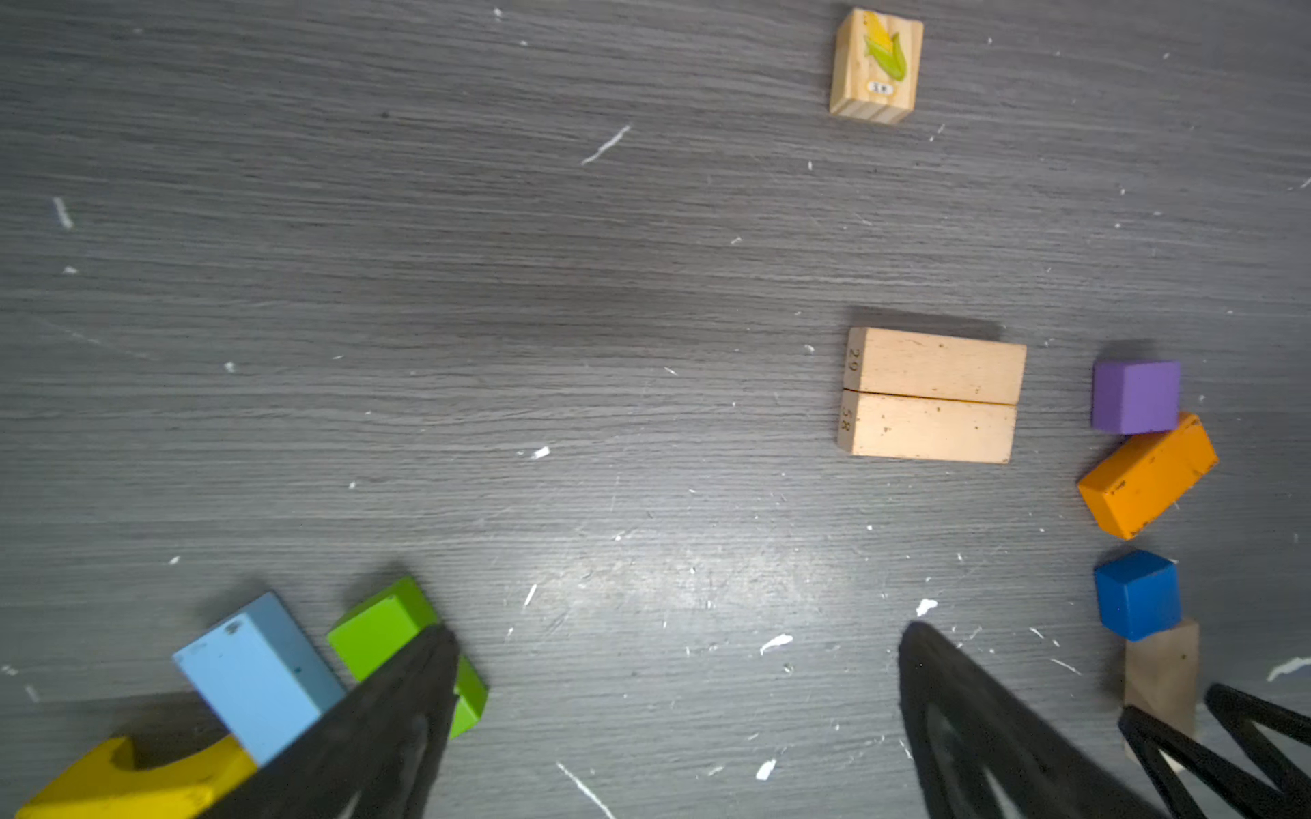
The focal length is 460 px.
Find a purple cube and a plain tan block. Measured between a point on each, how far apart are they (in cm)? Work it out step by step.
Purple cube: at (1135, 388), depth ~ 20.6 cm
Plain tan block: at (922, 365), depth ~ 19.0 cm
Offset in the image plane ~ 10.5 cm
Depth offset = 20.6 - 19.0 = 1.6 cm
Straight-line distance = sqrt(offset in the image plane**2 + depth offset**2) = sqrt(10.5**2 + 1.6**2) = 10.6 cm
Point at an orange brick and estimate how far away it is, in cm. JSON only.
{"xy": [1158, 465], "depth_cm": 21.2}
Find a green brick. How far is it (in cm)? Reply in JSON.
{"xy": [393, 615], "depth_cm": 17.2}
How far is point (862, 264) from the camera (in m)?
0.20
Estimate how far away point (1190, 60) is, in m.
0.21
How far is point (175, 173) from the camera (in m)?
0.16
